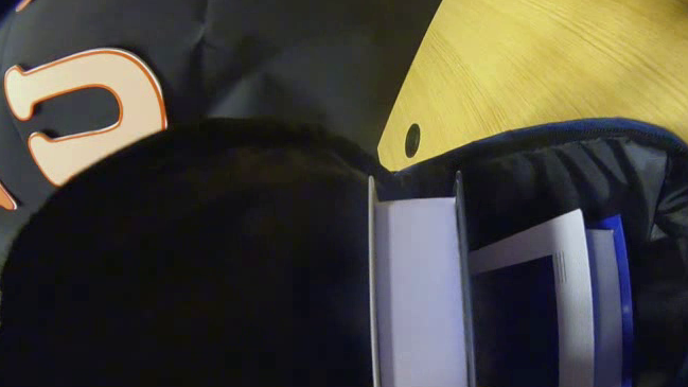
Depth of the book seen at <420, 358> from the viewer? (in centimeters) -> 9.1 centimeters
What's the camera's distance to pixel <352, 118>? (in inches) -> 22.5 inches
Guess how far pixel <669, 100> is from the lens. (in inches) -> 4.5 inches
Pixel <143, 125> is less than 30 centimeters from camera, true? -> no
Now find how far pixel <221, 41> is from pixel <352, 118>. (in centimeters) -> 26.6 centimeters
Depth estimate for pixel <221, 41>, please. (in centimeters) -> 40.9 centimeters
